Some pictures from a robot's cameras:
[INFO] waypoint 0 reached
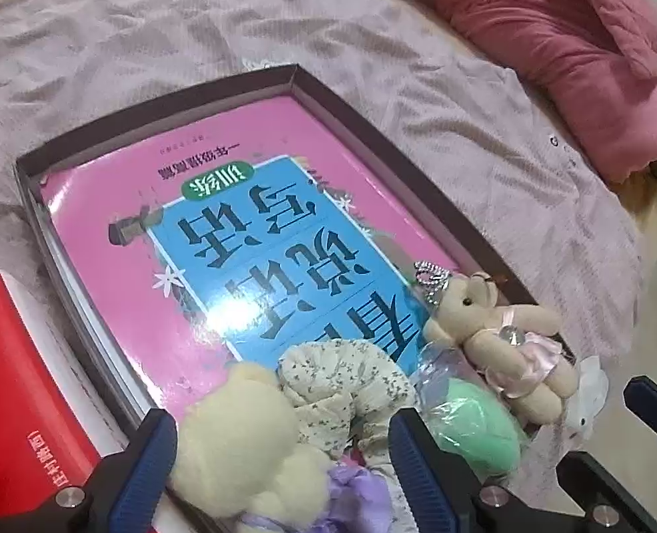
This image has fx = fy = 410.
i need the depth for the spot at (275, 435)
13.5 cm, roughly.
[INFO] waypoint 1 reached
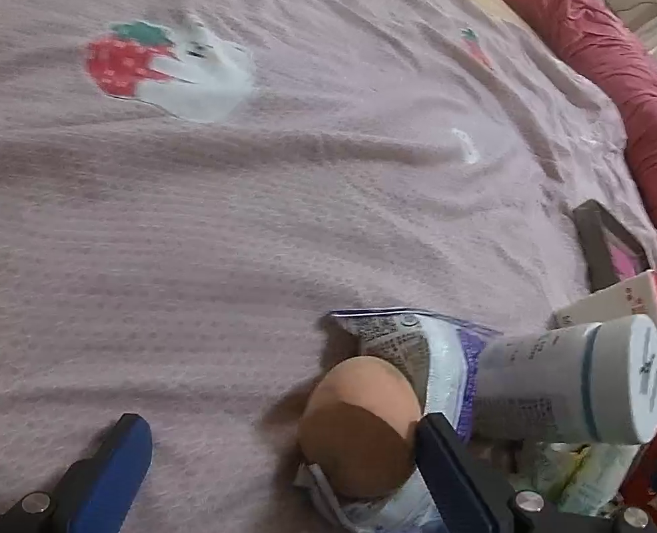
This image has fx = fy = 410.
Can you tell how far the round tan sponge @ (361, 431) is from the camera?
The camera is 11.2 cm from the round tan sponge @ (361, 431).
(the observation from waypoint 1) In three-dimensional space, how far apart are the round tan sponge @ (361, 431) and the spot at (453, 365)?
Straight line: 4.0 cm.
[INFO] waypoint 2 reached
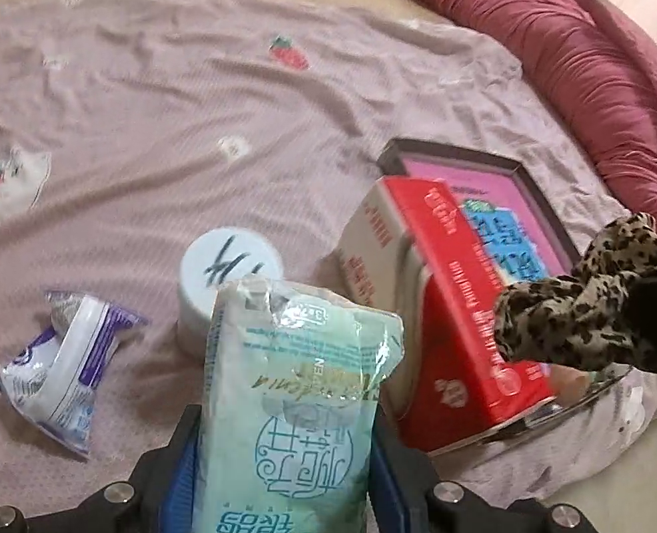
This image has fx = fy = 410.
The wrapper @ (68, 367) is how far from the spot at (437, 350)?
~20.9 cm
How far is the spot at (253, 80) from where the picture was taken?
Around 44.6 cm.
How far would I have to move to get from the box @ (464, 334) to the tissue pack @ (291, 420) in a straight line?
Looks like 15.8 cm.
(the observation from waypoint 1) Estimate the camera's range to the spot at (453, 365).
13.1 cm from the camera.
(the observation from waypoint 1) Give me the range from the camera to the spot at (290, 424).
Depth: 13.4 cm.
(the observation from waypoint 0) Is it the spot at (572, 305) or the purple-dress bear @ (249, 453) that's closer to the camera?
Pretty sure it's the purple-dress bear @ (249, 453).
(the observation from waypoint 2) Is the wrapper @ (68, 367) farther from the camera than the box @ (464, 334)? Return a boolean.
False
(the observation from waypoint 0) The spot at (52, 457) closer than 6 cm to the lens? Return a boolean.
False
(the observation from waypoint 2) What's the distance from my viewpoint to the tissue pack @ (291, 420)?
Looks like 9.3 cm.
